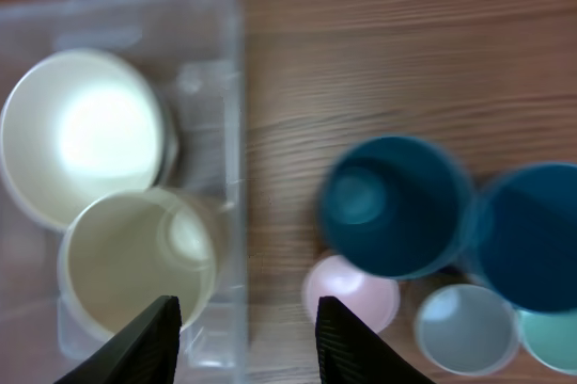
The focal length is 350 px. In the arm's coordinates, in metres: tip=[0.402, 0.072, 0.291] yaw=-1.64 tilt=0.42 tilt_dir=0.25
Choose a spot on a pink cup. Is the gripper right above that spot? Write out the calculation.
Pink cup: at (367, 292)
Where the gripper would land: (280, 213)
Error right in the image ≈ 0.085 m
Error up in the image ≈ -0.070 m
Image right, in the arm's axes = (cos(yaw), sin(yaw)) = (cos(-1.64), sin(-1.64)) = (-0.069, -0.998)
Image up, in the arm's axes = (-sin(yaw), cos(yaw)) = (0.998, -0.069)
Move = error right × image right + error up × image up = 0.085 × (-0.069, -0.998) + (-0.070) × (0.998, -0.069) = (-0.076, -0.080) m
New position = tip + move = (0.402, 0.072) + (-0.076, -0.080) = (0.326, -0.008) m
Distance to move = √((-0.076)² + (-0.080)²) = 0.110 m
Lined up (within 0.02 m)? 0.110 ≥ 0.02, so no
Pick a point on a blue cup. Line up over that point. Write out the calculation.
Blue cup: at (398, 187)
Where the gripper would land: (280, 213)
Error right in the image ≈ 0.114 m
Error up in the image ≈ 0.032 m
Image right, in the arm's axes = (cos(yaw), sin(yaw)) = (cos(-1.64), sin(-1.64)) = (-0.069, -0.998)
Image up, in the arm's axes = (-sin(yaw), cos(yaw)) = (0.998, -0.069)
Move = error right × image right + error up × image up = 0.114 × (-0.069, -0.998) + 0.032 × (0.998, -0.069) = (0.024, -0.116) m
New position = tip + move = (0.402, 0.072) + (0.024, -0.116) = (0.426, -0.044) m
Distance to move = √(0.024² + (-0.116)²) = 0.118 m
Lined up to begin with (within 0.02 m)? 0.118 ≥ 0.02, so no
